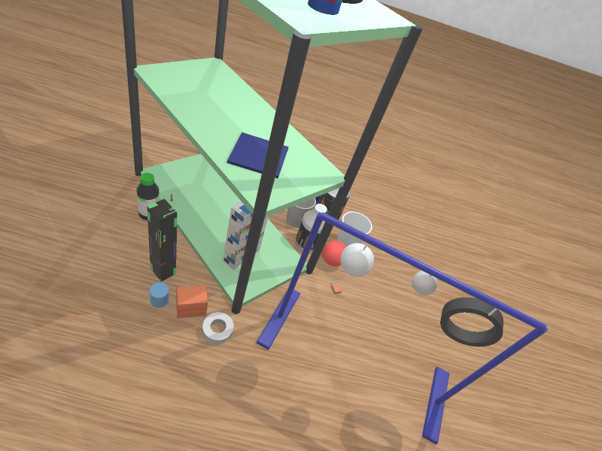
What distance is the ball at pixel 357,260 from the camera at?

63.6 cm

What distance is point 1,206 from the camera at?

89.7 cm

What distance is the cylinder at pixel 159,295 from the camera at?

80.0 cm

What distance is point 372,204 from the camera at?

122.1 cm

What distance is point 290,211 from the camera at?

104.0 cm

